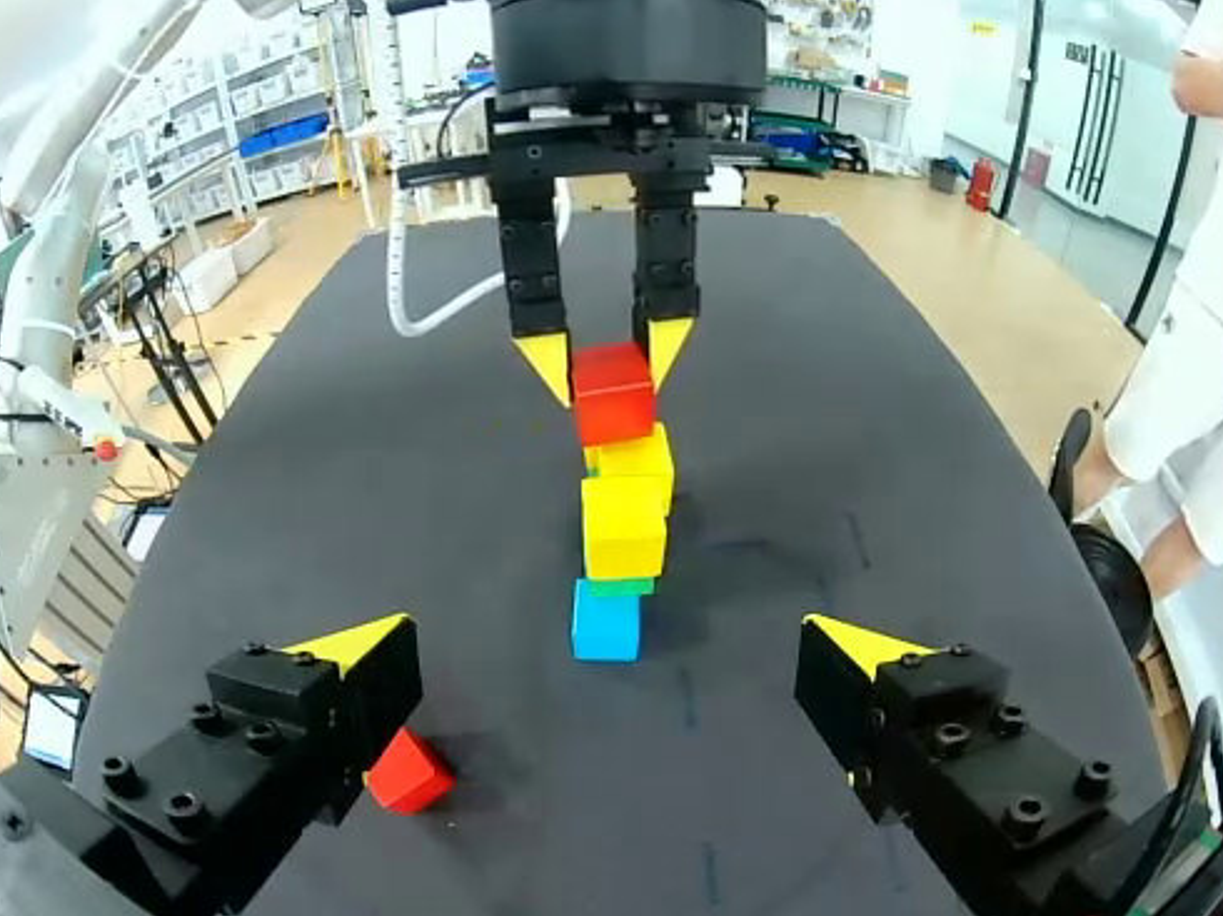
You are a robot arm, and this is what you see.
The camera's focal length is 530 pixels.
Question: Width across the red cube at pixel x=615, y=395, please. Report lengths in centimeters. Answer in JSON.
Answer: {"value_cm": 3.1}

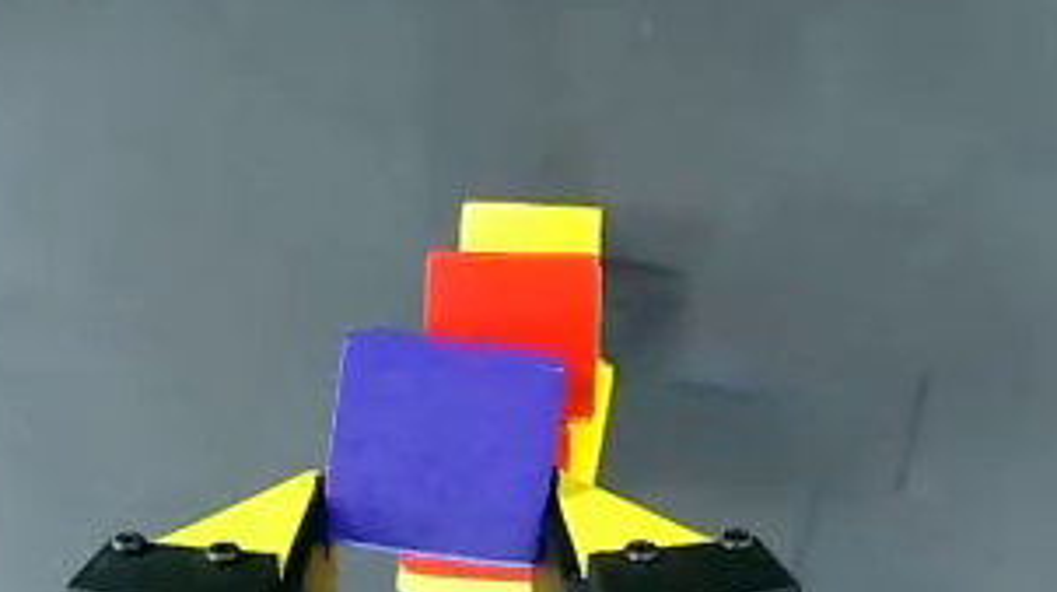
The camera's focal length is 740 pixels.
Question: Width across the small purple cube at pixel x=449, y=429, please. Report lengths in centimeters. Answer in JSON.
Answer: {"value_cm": 2.9}

